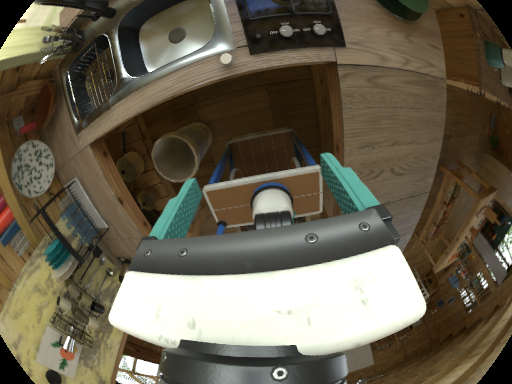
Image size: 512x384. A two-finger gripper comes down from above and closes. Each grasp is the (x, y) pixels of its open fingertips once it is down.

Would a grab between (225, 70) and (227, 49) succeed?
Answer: Yes

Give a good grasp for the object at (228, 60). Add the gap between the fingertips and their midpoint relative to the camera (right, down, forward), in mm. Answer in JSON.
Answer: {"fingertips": [[221, 65], [233, 53]], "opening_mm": 53, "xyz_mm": [-84, -388, 411]}

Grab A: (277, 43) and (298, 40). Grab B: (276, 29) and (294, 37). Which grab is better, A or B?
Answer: B

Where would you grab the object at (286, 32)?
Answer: [[276, 29], [294, 36]]

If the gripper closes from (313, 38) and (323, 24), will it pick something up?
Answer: Yes

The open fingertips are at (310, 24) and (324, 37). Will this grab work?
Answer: Yes

